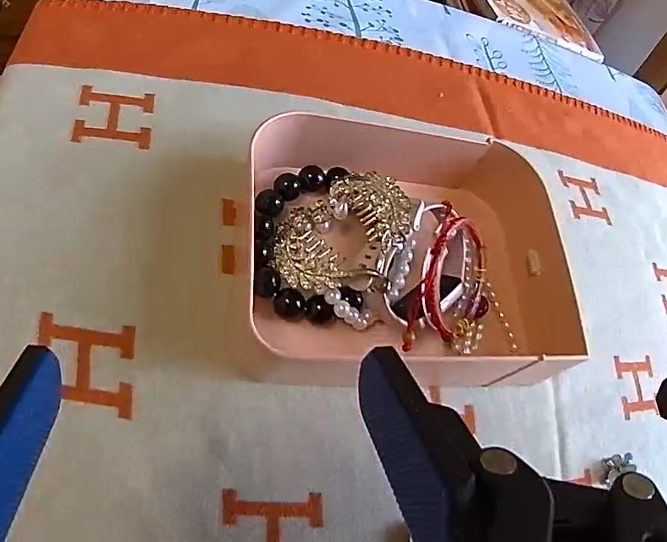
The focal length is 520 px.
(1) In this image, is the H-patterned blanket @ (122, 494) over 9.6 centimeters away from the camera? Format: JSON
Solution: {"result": true}
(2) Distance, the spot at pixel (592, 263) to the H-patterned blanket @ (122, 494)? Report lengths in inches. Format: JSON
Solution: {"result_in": 13.1}
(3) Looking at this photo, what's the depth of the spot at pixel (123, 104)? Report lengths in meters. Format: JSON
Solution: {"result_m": 0.279}
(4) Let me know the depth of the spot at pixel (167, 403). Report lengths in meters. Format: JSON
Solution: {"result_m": 0.220}
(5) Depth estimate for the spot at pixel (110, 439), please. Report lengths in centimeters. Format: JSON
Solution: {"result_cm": 20.4}
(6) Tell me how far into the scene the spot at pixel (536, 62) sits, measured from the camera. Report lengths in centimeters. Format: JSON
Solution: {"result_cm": 45.5}
